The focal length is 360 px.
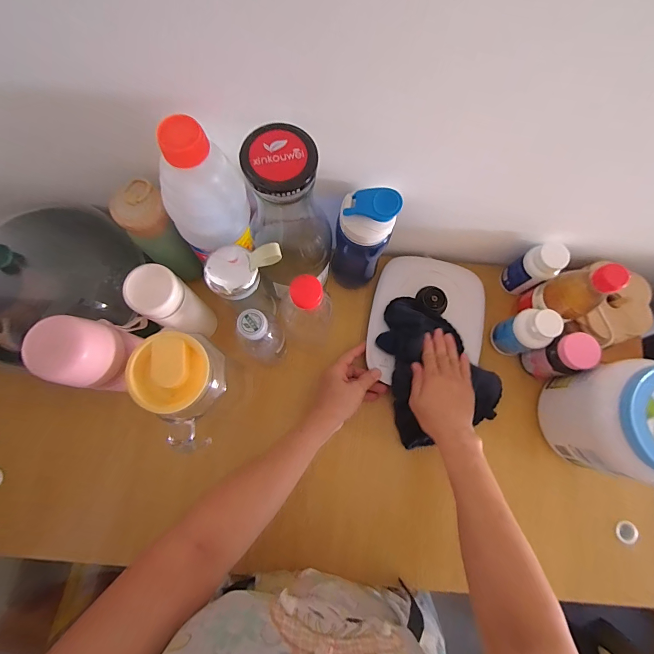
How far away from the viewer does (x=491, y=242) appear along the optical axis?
1.821 feet

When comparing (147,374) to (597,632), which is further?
(597,632)

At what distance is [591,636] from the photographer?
1135mm

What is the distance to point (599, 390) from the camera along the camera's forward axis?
43.5 cm

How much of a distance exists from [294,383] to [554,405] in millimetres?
378

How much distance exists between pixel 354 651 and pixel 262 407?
1.079 feet

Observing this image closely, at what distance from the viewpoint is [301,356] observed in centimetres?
56.5

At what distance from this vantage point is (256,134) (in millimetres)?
300

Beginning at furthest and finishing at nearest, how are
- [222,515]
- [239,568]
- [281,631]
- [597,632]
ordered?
[597,632] → [239,568] → [222,515] → [281,631]

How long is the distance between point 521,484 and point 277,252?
1.594 ft

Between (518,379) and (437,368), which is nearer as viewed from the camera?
(437,368)

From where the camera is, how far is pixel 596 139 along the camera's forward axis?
93.5cm

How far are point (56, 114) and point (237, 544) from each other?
66.0cm

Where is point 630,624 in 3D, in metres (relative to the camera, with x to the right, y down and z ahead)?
(0.899, 0.880, 1.059)

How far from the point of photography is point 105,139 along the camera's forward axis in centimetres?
63.2

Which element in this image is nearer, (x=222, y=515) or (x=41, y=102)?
(x=222, y=515)

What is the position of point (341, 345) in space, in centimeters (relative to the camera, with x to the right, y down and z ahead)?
(2.3, 3.0, 57.8)

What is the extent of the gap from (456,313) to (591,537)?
0.380 metres

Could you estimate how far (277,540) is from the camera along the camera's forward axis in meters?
0.521

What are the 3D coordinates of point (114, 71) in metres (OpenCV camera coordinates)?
(-0.341, -0.408, 0.573)

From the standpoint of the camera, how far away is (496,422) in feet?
1.798

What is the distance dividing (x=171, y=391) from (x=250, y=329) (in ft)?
0.337

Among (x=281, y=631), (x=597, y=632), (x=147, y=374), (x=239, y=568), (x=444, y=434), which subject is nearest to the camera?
(x=281, y=631)
